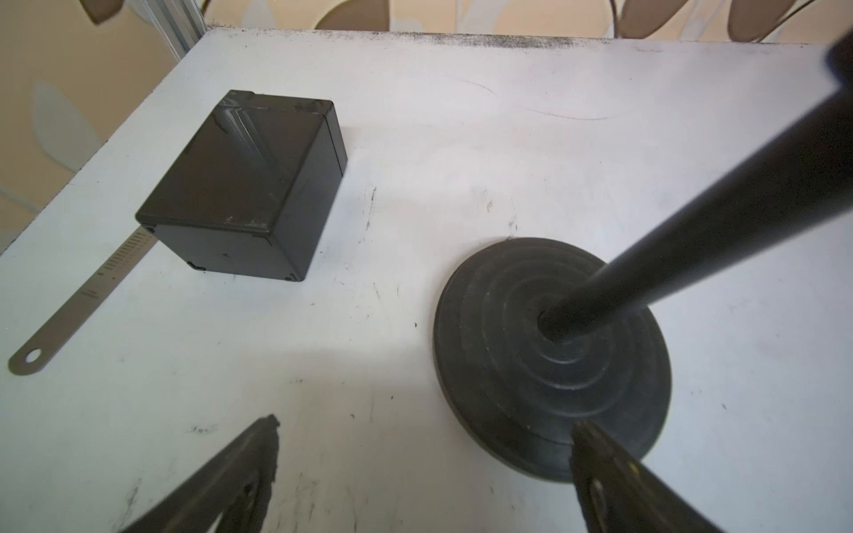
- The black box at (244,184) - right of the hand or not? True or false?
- false
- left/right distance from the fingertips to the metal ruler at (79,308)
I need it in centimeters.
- left 19.4 cm
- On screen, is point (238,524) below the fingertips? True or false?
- true
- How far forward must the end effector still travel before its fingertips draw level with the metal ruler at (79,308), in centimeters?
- 7.6 cm
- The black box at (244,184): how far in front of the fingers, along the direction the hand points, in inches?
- 3.7 in
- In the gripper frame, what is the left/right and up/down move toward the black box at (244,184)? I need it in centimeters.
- left 9.4 cm, up 5.4 cm
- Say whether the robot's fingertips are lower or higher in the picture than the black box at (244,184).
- lower
